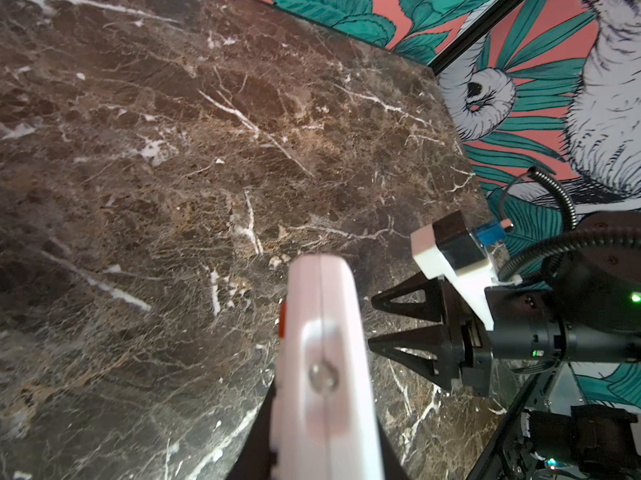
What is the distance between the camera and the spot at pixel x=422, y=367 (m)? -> 0.261
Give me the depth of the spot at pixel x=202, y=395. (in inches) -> 9.0
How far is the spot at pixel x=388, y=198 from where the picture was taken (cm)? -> 45.5
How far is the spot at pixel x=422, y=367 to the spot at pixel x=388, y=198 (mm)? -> 265
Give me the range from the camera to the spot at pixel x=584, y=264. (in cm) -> 17.9
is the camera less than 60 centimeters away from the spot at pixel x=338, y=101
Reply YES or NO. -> YES
